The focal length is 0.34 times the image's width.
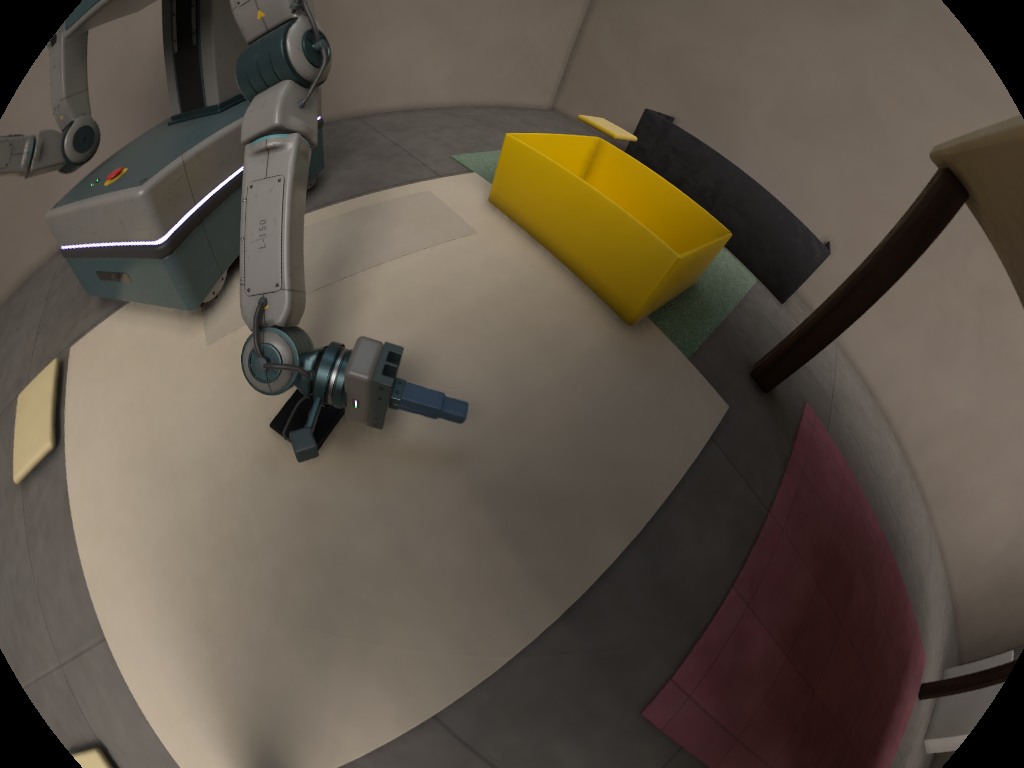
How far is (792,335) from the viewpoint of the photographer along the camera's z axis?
0.565 metres

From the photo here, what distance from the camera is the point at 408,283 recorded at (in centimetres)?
54.9

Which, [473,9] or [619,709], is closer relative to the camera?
[619,709]

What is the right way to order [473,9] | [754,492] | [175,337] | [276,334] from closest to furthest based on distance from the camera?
1. [276,334]
2. [175,337]
3. [754,492]
4. [473,9]

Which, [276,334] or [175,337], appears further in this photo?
[175,337]

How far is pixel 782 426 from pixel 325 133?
1587 mm

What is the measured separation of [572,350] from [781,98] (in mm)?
1386

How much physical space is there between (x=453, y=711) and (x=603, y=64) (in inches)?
85.22

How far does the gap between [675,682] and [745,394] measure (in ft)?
1.907

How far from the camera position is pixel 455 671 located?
0.938 ft

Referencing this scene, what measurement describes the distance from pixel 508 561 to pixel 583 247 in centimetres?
54.2

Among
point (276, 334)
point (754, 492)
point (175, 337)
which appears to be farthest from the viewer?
point (754, 492)

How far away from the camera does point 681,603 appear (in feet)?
1.264

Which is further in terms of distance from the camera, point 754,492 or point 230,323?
point 754,492

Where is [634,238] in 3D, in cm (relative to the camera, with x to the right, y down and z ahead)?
(20.5, -24.3, 52.2)

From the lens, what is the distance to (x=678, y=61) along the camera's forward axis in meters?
0.897

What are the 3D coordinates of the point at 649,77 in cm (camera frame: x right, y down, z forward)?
(61.6, -137.2, 103.7)

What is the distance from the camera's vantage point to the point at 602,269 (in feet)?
1.985

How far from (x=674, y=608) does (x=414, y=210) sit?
0.861m

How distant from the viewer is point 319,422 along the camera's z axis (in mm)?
388

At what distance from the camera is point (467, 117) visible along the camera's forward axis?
1117mm

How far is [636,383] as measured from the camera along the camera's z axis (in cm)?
55.8

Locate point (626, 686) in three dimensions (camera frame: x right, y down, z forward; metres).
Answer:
(0.148, 0.391, 0.311)
